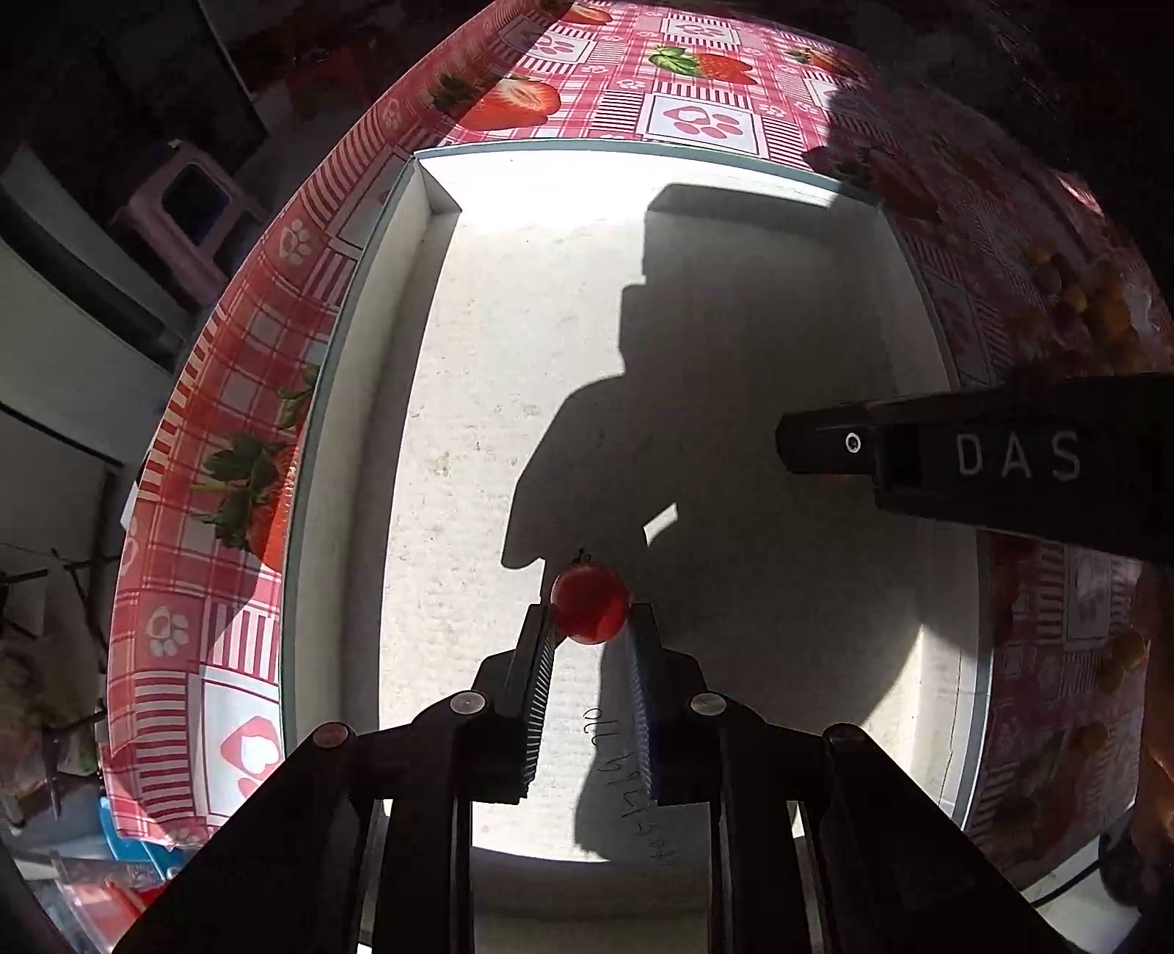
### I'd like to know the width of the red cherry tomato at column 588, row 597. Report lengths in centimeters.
Roughly 2.0 centimeters.

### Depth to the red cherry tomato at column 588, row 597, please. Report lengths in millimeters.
Roughly 116 millimeters.

